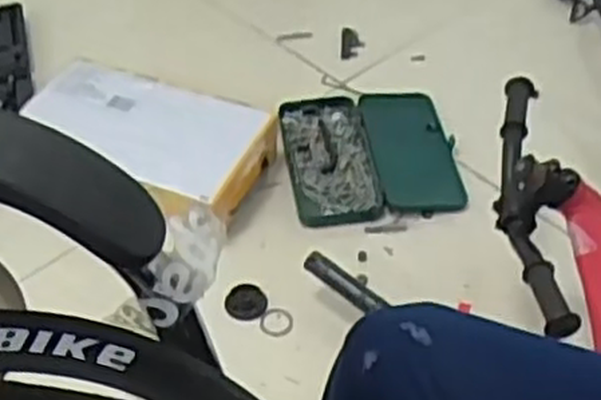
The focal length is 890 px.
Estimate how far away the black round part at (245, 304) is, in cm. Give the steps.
Edge pixels: (224, 302), (268, 302)
True size: about 5.8 cm
Size in pixels = 268 - 224 = 44 px
Depth = focal length * true size / size in pixels = 890 * 5.8 / 44 = 117.3 cm
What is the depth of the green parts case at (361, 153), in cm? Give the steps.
Edge pixels: (287, 166), (452, 147)
True size: about 24.8 cm
Size in pixels = sqrt((452 - 287)^2 + (166 - 147)^2) = 166 px
Depth = focal length * true size / size in pixels = 890 * 24.8 / 166 = 133.0 cm
